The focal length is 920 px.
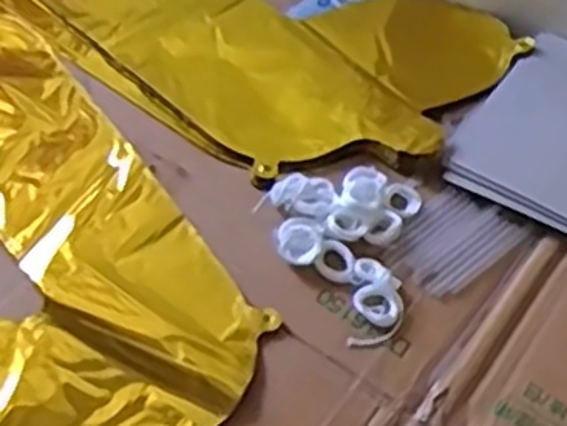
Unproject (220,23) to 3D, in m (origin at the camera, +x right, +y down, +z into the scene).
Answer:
(-0.048, -0.144, 0.704)

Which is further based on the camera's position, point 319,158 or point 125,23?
point 125,23

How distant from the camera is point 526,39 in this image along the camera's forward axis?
2.317 ft

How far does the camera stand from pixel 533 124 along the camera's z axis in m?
0.664

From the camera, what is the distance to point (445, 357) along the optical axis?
0.542 meters

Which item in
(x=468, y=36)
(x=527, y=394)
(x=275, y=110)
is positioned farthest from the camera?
(x=468, y=36)

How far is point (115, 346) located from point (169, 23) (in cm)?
27.8

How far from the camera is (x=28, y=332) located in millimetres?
530

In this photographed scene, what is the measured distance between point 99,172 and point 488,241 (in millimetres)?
259

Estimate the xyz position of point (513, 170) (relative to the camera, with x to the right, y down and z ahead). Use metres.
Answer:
(0.163, -0.030, 0.648)

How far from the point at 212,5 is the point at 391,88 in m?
0.156

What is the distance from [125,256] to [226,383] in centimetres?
10.6

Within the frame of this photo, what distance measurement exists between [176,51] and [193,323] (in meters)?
0.235

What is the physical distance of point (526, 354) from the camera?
0.545 m

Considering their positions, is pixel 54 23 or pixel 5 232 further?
pixel 54 23

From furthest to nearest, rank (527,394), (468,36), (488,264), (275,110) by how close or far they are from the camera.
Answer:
(468,36) → (275,110) → (488,264) → (527,394)

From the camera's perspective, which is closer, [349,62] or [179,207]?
[179,207]

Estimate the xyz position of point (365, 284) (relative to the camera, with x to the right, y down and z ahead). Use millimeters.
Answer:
(50, 44, 562)

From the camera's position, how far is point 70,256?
56.4 cm

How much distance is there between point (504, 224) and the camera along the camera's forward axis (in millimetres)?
607

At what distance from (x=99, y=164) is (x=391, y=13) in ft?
0.934

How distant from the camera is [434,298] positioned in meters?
0.567

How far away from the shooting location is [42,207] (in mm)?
589
